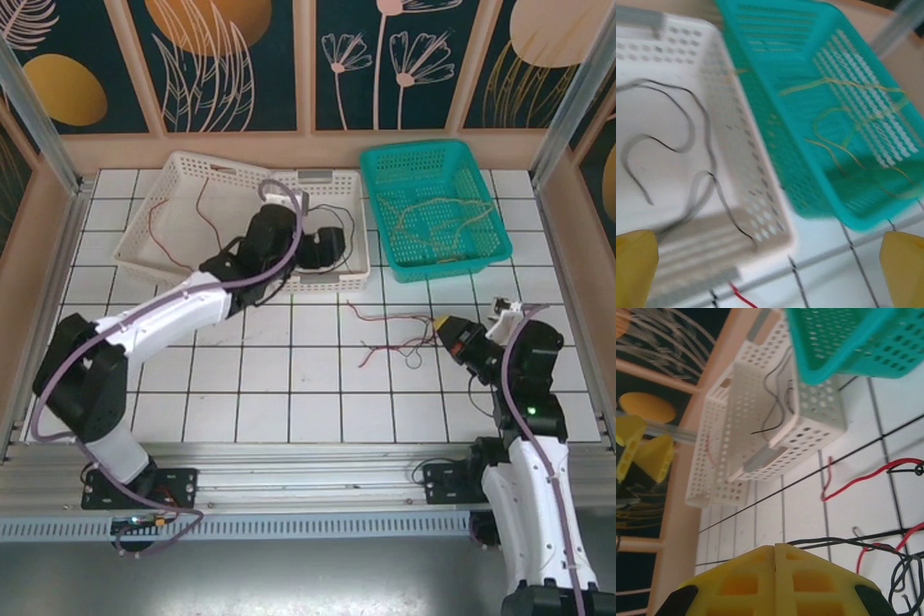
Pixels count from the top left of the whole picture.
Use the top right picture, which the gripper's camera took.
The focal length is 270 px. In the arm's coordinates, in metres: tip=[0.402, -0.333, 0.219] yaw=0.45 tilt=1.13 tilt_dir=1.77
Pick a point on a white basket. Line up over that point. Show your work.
White basket: pixel (753, 152)
Going straight down, the gripper lands at: (686, 287)
Gap right in the image: about 0.052 m
Gap up in the image: about 0.135 m
Image right, in the arm's axes = (cos(yaw), sin(yaw)) = (cos(0.45), sin(0.45)) = (0.900, 0.435)
Image up, in the arm's axes = (-sin(yaw), cos(yaw)) = (-0.435, 0.900)
Move = gap right * image right + gap up * image up = 0.052 * (0.900, 0.435) + 0.135 * (-0.435, 0.900) = (-0.012, 0.144) m
Goal = tip + move = (0.402, -0.333) + (-0.012, 0.144) = (0.390, -0.189) m
Length of the move = sqrt((-0.012)^2 + 0.144^2) = 0.144 m
Lined up before the move (within 0.02 m)? 0.144 >= 0.02, so no
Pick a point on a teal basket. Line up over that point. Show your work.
Teal basket: pixel (773, 131)
Going straight down, the gripper lands at: (686, 287)
Gap right in the image: about 0.077 m
Gap up in the image: about 0.171 m
Image right, in the arm's axes = (cos(yaw), sin(yaw)) = (cos(0.45), sin(0.45)) = (0.900, 0.435)
Image up, in the arm's axes = (-sin(yaw), cos(yaw)) = (-0.435, 0.900)
Move = gap right * image right + gap up * image up = 0.077 * (0.900, 0.435) + 0.171 * (-0.435, 0.900) = (-0.005, 0.187) m
Goal = tip + move = (0.402, -0.333) + (-0.005, 0.187) = (0.397, -0.146) m
Length of the move = sqrt((-0.005)^2 + 0.187^2) = 0.187 m
Lined up before the move (within 0.02 m)? 0.187 >= 0.02, so no
